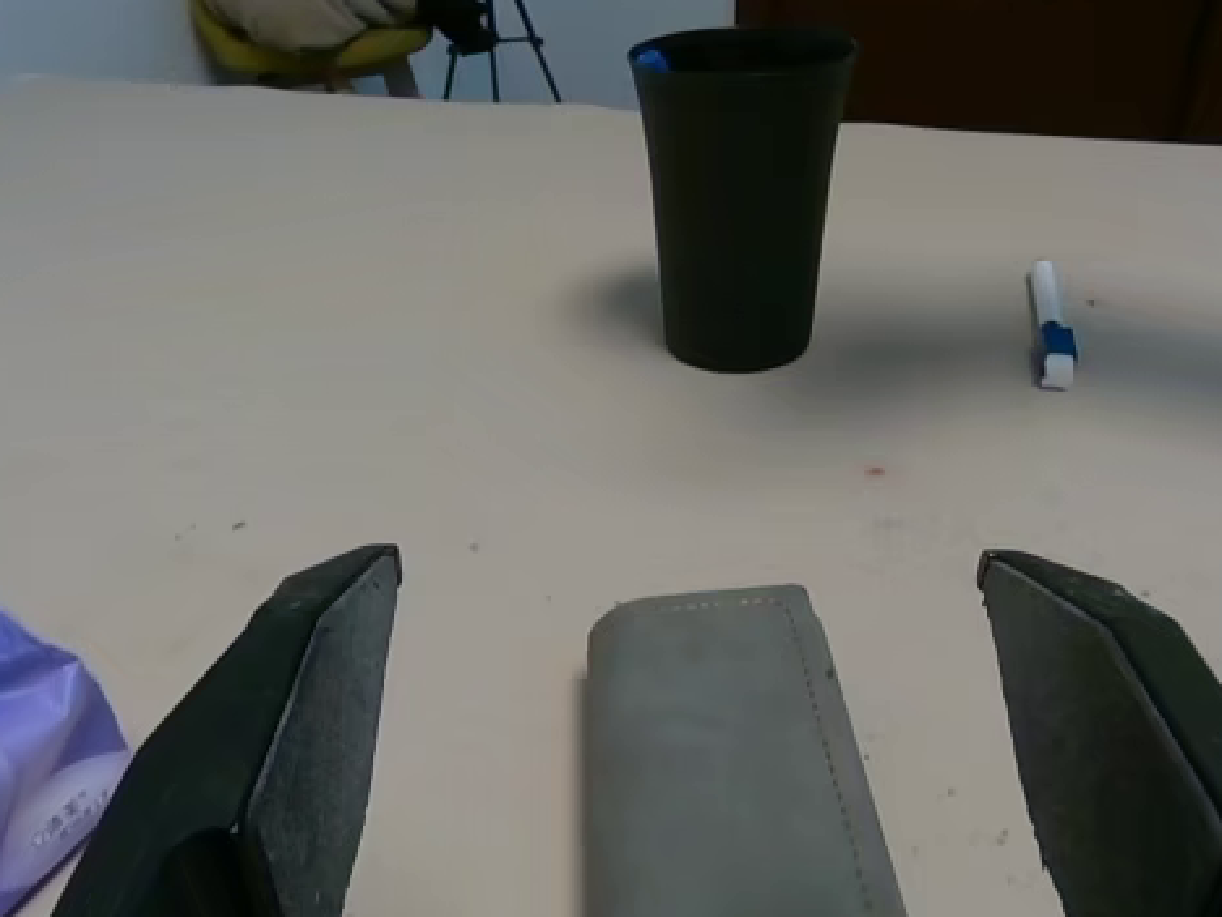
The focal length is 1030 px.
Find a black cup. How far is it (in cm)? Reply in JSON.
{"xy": [740, 105], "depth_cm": 33.4}
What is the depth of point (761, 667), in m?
0.227
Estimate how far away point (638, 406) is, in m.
0.383
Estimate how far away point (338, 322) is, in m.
0.465
